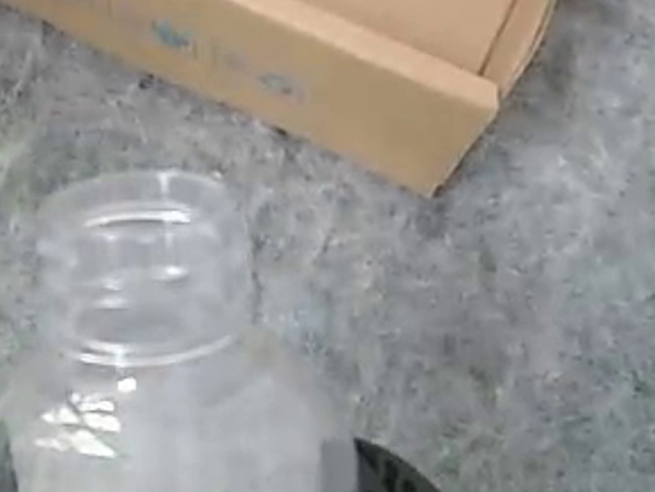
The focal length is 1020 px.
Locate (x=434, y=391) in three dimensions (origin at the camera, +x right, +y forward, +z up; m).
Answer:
(0.023, 0.228, -0.032)

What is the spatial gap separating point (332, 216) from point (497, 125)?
0.04 metres

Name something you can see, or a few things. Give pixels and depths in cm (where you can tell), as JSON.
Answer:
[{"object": "brown cardboard box", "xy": [198, 23], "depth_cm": 20.3}, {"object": "clear open-necked plastic bottle", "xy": [137, 343]}]

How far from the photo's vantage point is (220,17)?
0.20 m

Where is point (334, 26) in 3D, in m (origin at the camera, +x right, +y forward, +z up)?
(0.001, 0.192, 0.040)

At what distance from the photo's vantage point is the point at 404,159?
0.23 metres

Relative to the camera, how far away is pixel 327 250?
0.761ft

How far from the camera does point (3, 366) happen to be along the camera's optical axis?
21.6 centimetres

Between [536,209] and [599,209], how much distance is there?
0.01m

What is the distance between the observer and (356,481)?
0.403 feet

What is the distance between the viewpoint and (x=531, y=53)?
0.23 m

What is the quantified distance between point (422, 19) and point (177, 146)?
0.07m

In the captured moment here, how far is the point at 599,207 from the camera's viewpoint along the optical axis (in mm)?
244

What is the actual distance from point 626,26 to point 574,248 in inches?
2.22

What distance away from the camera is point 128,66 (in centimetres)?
23.7
